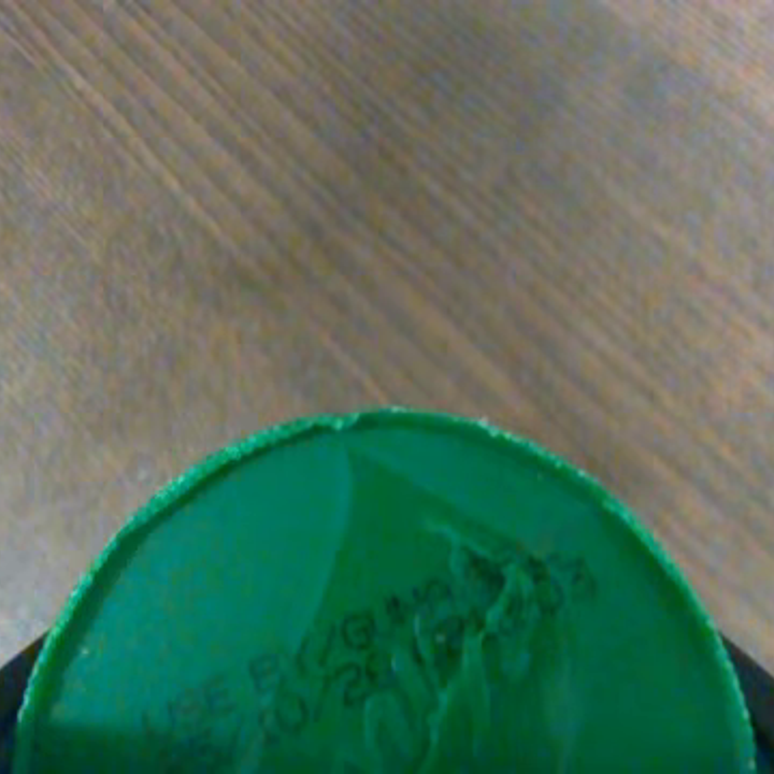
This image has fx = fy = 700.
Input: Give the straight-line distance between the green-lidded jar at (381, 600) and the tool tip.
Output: The green-lidded jar at (381, 600) is 3.4 cm away.
